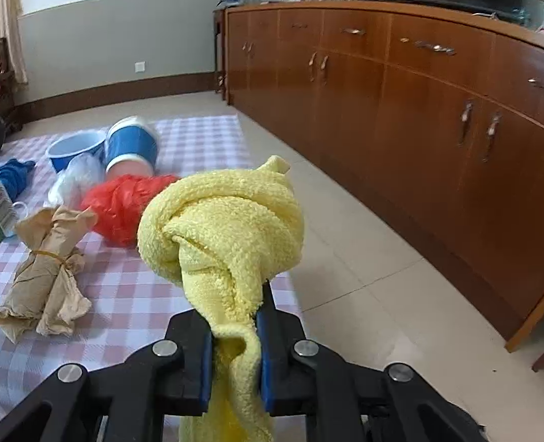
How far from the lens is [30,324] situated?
168 millimetres

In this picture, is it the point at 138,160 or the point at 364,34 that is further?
the point at 364,34

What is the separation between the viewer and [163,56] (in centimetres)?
227.4

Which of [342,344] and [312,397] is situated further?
[342,344]

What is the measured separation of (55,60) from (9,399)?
2.748m

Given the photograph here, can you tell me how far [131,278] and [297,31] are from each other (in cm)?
138.9

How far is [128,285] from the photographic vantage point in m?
0.221

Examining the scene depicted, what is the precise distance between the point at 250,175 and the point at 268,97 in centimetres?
169.9

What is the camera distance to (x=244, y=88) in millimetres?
1951

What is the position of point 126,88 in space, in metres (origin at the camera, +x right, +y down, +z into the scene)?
(-1.223, -1.139, 2.282)

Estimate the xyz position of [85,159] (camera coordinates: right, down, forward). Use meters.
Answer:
(-0.200, -0.066, 0.287)

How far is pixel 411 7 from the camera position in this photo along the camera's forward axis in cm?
70.0

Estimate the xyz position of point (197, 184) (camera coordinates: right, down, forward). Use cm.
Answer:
(-2.6, -1.3, 10.6)

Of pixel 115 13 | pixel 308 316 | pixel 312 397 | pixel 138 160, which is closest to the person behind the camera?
pixel 312 397

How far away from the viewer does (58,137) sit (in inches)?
19.17

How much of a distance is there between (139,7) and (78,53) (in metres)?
0.644

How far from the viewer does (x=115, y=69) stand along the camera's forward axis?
7.039 ft

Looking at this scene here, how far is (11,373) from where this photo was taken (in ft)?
0.445

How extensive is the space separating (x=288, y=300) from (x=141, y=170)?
7.93 inches

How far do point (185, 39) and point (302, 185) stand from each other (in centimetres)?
190.5

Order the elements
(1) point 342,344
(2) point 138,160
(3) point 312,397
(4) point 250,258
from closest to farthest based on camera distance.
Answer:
1. (3) point 312,397
2. (4) point 250,258
3. (2) point 138,160
4. (1) point 342,344

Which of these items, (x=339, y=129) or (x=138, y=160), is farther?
(x=339, y=129)

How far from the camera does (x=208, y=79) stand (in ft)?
8.411
